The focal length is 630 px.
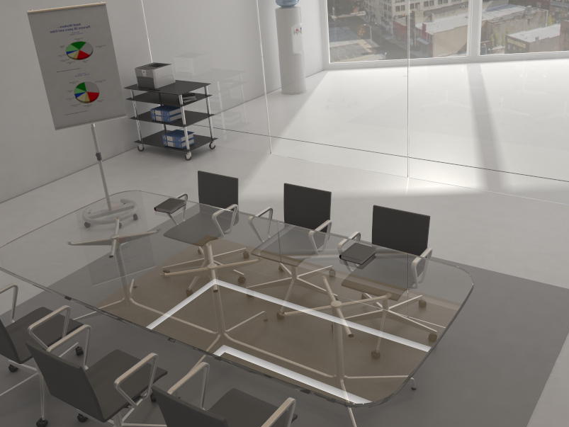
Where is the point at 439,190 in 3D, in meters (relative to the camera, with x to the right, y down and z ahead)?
(1.61, -0.24, 6.46)

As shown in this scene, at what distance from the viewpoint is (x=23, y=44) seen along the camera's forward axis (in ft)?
22.9

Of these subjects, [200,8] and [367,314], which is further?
[200,8]

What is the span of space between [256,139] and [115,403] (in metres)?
5.01

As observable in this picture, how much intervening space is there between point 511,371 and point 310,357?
1563mm

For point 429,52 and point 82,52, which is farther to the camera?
point 429,52

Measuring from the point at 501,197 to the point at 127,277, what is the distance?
392 cm

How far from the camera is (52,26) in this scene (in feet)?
18.1

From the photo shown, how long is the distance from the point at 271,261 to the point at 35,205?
13.2 ft

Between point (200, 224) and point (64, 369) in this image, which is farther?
point (200, 224)

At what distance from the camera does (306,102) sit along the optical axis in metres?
7.24

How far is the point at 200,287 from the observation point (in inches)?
146

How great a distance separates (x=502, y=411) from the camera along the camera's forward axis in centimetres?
359

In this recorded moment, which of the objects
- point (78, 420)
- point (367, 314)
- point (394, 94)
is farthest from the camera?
point (394, 94)

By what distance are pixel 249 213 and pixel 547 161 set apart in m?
2.93

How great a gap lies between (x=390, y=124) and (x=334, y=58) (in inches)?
37.2

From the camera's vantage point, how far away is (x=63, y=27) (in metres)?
5.58

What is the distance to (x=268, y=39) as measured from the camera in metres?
7.20

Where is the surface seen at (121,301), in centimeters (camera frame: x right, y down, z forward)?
(-93, 50, 366)

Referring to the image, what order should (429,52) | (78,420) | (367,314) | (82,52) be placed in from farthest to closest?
(429,52) > (82,52) > (78,420) > (367,314)

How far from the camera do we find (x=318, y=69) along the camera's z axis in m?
6.97

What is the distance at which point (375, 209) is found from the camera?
4359mm

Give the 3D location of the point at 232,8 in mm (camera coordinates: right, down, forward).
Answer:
(-610, -2399, 7331)
